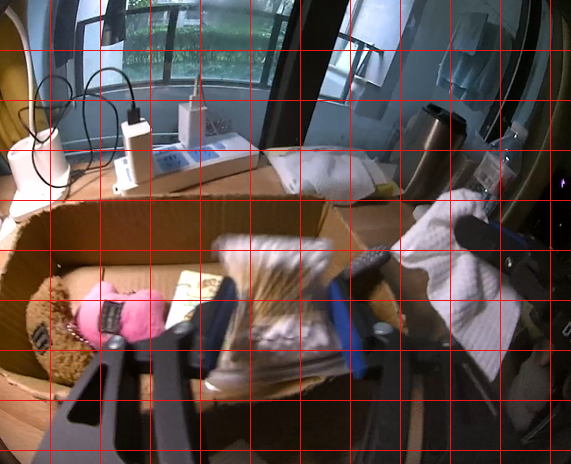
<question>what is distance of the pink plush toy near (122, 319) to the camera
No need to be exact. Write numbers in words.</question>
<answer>eleven centimetres</answer>
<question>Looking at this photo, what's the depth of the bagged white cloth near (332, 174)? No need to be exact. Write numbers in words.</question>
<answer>twenty-nine centimetres</answer>
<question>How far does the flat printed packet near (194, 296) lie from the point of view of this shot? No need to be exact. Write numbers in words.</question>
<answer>fourteen centimetres</answer>
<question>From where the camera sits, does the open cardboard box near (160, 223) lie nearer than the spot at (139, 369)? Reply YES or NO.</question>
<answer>NO</answer>
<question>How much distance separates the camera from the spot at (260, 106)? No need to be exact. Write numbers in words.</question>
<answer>forty-two centimetres</answer>
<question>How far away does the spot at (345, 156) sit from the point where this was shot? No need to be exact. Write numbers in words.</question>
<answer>thirty-two centimetres</answer>
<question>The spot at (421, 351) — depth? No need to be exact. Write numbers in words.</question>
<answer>seven centimetres</answer>
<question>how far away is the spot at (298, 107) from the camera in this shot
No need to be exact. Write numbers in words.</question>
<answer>thirty-seven centimetres</answer>
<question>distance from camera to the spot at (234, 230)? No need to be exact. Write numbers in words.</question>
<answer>eighteen centimetres</answer>
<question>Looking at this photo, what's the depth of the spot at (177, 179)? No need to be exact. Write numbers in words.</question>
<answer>twenty-four centimetres</answer>
